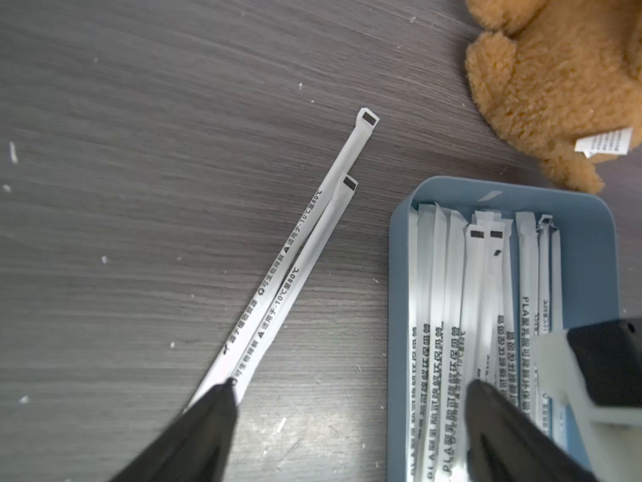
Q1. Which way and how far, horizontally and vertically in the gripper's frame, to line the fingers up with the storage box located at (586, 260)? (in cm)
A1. Move the gripper 20.0 cm to the right and 3.1 cm down.

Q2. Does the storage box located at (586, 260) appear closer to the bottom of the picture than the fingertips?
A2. No.

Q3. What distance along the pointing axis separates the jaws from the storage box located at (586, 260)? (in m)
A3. Still 0.140 m.

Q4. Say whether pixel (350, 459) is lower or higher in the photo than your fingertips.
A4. In the photo, pixel (350, 459) appears lower than the fingertips.

